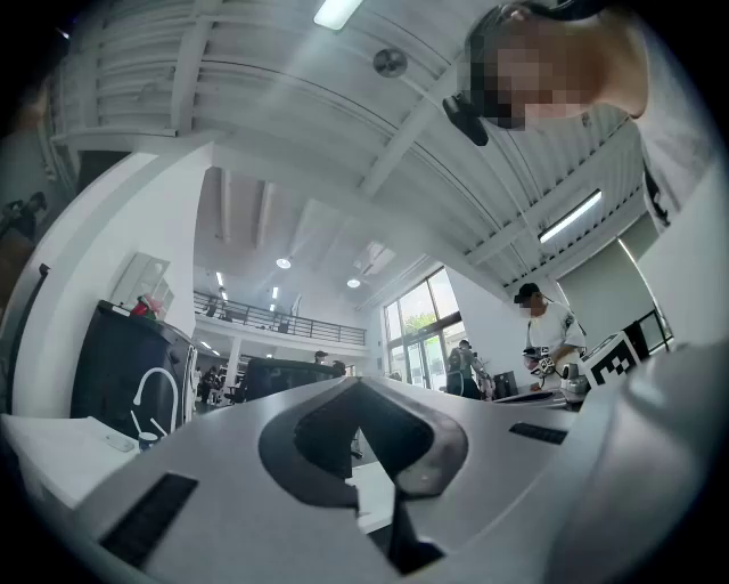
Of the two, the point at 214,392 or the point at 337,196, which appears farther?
the point at 214,392

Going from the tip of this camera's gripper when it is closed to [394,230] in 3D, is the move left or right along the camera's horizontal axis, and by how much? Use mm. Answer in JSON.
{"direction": "right", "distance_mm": 343}

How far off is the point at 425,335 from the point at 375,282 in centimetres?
270.5

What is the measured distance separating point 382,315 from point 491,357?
4.266 metres

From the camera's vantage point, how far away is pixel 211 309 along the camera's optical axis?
15.071 ft

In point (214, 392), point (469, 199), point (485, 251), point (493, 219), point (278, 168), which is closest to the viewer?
point (278, 168)

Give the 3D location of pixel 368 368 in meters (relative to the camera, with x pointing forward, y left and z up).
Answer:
(6.219, -0.242, -2.867)

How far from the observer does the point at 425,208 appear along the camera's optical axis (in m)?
1.777

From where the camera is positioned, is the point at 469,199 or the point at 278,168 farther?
the point at 469,199

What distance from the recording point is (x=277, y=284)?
598.4 cm

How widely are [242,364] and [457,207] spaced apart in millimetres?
6633

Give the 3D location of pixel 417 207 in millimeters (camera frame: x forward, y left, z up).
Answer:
(1761, -621, 975)

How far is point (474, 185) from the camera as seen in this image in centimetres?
150.0

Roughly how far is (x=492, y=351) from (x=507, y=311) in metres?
0.961

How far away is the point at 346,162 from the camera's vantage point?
1.361 metres

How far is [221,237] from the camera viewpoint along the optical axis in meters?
4.901

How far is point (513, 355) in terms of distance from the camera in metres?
2.825

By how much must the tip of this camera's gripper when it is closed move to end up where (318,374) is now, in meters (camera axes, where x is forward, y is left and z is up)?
(0.709, 0.232, -0.362)

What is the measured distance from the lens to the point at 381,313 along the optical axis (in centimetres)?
693.6

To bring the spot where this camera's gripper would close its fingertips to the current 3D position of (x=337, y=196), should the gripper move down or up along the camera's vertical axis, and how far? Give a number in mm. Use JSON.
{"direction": "up", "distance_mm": 922}

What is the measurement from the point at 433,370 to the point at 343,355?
3186 millimetres

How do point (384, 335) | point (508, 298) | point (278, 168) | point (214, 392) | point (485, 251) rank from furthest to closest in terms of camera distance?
1. point (384, 335)
2. point (214, 392)
3. point (508, 298)
4. point (485, 251)
5. point (278, 168)

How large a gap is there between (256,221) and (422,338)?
6.441 metres

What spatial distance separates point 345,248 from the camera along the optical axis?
540.6cm

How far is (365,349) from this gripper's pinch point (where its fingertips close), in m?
6.810

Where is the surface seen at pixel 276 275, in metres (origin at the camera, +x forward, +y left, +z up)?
(5.936, 3.168, 0.675)

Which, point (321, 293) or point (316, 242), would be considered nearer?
point (316, 242)
